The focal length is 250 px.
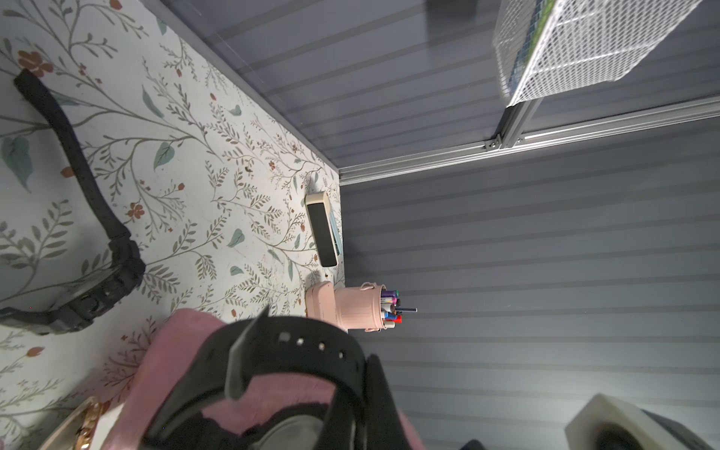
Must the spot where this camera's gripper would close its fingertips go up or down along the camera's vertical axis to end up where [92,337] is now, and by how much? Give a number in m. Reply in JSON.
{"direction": "down", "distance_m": 0.027}

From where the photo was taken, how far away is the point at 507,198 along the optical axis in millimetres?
651

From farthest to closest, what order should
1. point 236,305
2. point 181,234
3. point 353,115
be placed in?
point 353,115
point 236,305
point 181,234

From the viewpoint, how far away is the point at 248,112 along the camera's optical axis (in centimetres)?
37.5

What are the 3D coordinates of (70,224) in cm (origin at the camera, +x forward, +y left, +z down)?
(18.0, 20.7, 0.0)

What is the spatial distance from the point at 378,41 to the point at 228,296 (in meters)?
0.377

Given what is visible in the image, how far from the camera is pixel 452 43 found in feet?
1.200

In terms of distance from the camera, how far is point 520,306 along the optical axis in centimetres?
61.0

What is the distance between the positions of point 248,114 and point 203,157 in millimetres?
115

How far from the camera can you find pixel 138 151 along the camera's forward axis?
0.745ft

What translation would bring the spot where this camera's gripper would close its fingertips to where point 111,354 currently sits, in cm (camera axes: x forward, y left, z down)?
(9.9, 19.1, 4.3)

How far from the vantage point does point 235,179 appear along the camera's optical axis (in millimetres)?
337

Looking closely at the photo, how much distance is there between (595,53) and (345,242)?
0.629 metres

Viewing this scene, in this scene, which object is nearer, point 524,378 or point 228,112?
point 228,112

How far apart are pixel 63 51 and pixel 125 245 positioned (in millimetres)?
143

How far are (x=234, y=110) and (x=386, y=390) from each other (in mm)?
381

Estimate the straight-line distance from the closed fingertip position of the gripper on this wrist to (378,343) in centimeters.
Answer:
65.6

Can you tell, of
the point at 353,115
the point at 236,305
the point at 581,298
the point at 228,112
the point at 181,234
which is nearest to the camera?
the point at 181,234

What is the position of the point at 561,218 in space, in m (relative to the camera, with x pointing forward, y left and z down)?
(0.610, -0.489, -0.016)

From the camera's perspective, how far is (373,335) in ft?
2.310

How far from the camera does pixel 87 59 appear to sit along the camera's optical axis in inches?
7.80

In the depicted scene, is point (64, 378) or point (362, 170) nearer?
point (64, 378)

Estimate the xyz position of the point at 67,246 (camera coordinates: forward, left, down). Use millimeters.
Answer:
(177, 206, 14)

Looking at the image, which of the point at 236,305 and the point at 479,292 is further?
the point at 479,292

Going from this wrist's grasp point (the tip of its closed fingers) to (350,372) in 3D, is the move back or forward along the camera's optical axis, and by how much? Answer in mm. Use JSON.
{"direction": "back", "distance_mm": 17}

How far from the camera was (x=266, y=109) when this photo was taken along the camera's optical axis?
17.19 inches

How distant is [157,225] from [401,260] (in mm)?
573
